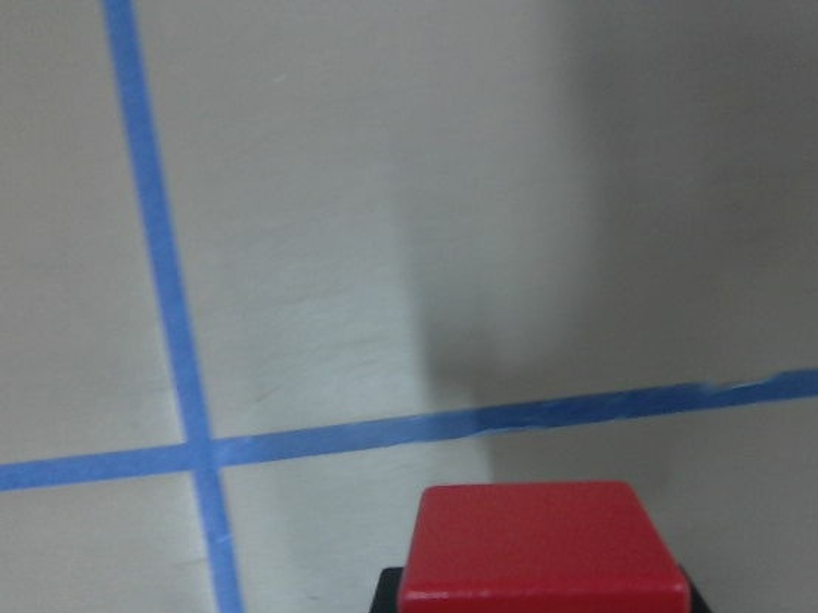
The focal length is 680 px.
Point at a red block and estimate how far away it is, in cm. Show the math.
Pixel: (547, 591)
Endpoints: (400, 596), (688, 596)
Size in pixels = 688 - 400 = 288 px
Real size: about 5.3 cm
Distance = focal length * real size / size in pixels = 680 * 5.3 / 288 = 12.5 cm
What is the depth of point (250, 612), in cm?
24.4
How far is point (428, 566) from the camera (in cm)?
13.3
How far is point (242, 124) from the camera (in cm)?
22.1
